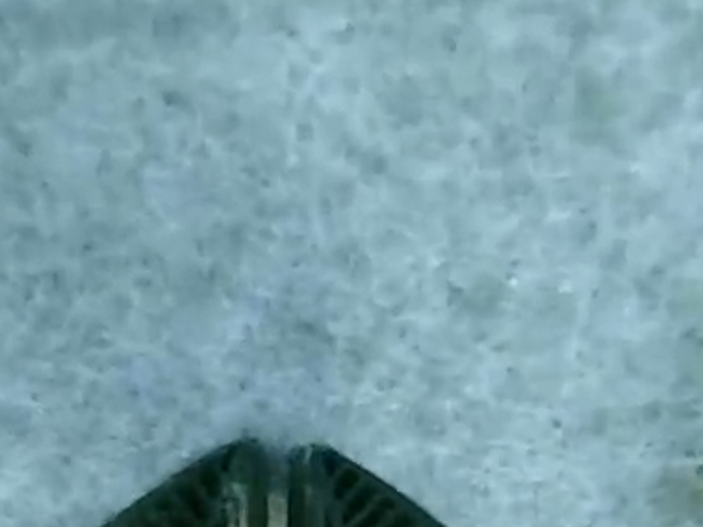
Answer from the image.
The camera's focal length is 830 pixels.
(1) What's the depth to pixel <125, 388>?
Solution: 11.3 centimeters
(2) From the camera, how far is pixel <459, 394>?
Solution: 11.6 centimeters
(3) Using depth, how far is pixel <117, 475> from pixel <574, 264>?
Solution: 6.9 centimeters
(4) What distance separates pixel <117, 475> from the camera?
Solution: 11.7 centimeters
